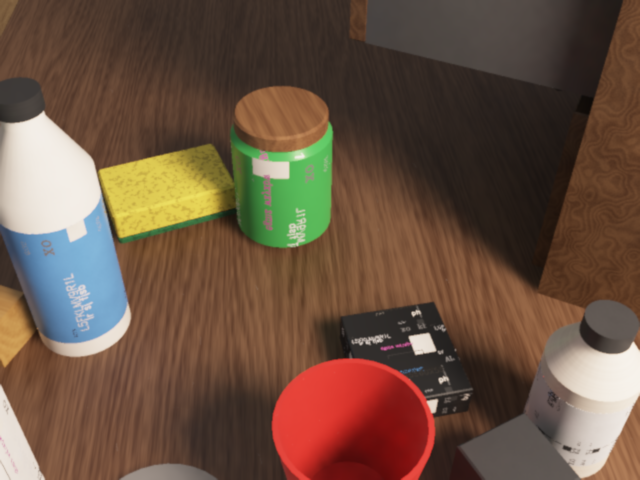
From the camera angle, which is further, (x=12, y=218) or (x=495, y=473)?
(x=12, y=218)

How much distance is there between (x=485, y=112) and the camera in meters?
0.802

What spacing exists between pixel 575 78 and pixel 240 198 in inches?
10.90

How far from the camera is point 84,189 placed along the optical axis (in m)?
0.477

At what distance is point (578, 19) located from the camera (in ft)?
1.565

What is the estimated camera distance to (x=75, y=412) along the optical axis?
0.522 m

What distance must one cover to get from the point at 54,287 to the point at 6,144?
10.6 cm

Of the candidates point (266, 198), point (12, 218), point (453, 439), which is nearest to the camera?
point (12, 218)

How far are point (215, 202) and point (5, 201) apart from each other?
222 mm

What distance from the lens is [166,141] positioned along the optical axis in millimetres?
759

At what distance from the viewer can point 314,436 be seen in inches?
18.37

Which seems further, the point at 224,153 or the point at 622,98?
the point at 224,153

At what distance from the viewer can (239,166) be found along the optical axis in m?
0.600

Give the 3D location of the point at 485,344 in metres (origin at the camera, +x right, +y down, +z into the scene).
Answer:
(0.125, 0.079, 0.569)

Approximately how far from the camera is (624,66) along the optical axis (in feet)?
1.520

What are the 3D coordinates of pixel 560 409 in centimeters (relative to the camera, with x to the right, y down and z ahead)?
(14.4, 10.2, 45.1)

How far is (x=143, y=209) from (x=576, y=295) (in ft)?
1.180
